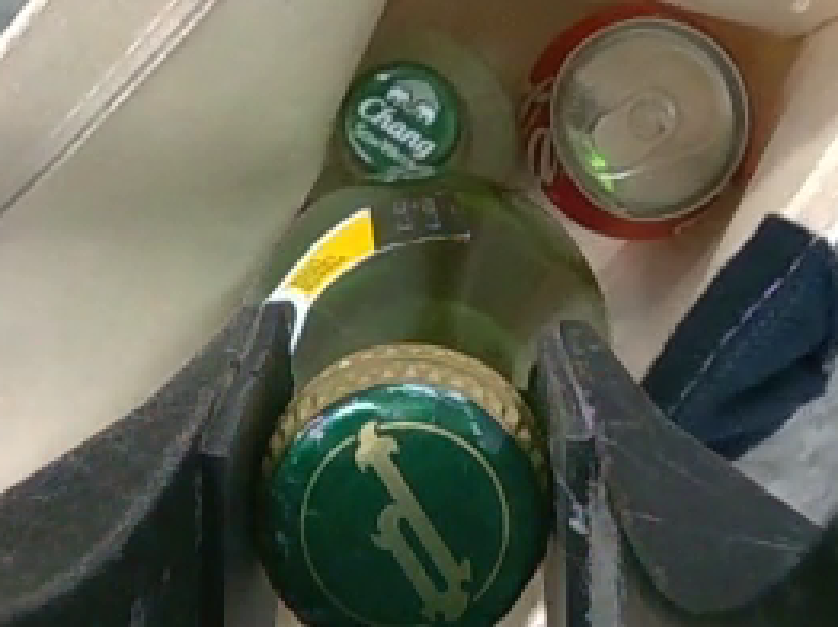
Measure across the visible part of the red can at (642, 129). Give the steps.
True size ≈ 6.1 cm
Edge pixels: (554, 40), (712, 199)
Size in pixels = sqrt((712 - 554)^2 + (199 - 40)^2) = 224 px
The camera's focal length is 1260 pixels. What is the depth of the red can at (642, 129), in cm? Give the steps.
Distance from the camera = focal length * true size / size in pixels = 1260 * 6.1 / 224 = 34.3 cm
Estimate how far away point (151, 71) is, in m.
0.243
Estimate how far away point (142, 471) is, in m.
0.093
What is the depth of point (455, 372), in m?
0.122
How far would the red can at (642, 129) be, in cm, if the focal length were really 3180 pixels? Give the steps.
Distance from the camera = focal length * true size / size in pixels = 3180 * 6.1 / 224 = 86.6 cm
